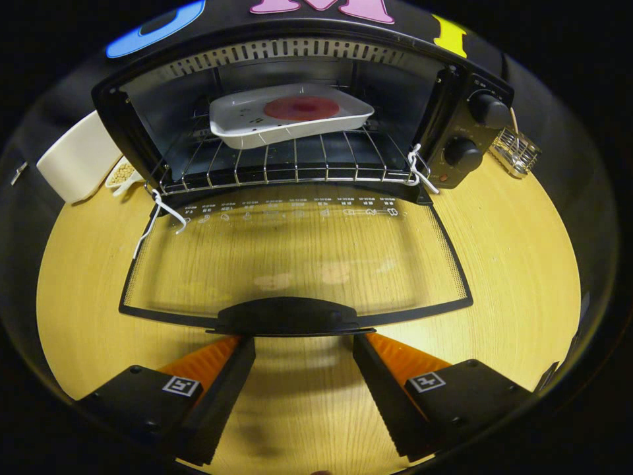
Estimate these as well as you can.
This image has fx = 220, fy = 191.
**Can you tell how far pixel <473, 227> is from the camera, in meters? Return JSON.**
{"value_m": 0.211}

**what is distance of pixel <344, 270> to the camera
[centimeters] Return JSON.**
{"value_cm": 17.5}

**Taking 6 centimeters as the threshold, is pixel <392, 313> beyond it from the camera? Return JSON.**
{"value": true}

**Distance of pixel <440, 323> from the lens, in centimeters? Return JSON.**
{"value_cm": 15.0}

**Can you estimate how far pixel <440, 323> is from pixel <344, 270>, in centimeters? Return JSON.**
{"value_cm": 10.3}

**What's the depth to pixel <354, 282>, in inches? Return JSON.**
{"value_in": 6.7}

